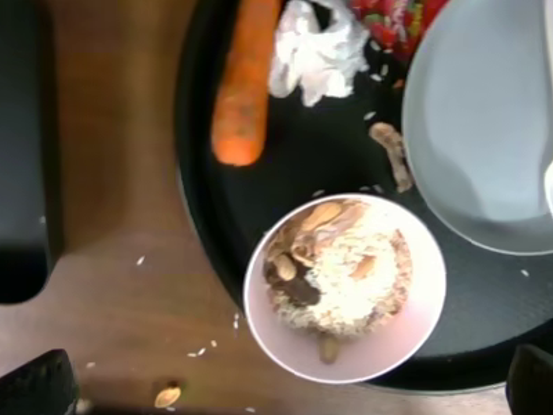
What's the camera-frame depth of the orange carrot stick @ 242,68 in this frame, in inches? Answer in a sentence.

The camera sees the orange carrot stick @ 242,68 at a depth of 10.0 in.

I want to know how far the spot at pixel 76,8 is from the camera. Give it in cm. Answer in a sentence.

The depth of the spot at pixel 76,8 is 27.0 cm.

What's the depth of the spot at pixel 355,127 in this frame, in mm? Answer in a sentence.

The camera sees the spot at pixel 355,127 at a depth of 290 mm.

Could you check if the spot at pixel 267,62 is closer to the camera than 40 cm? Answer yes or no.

yes

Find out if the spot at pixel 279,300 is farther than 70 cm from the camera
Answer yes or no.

no

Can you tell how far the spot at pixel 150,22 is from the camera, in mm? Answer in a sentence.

The spot at pixel 150,22 lies at roughly 273 mm from the camera.

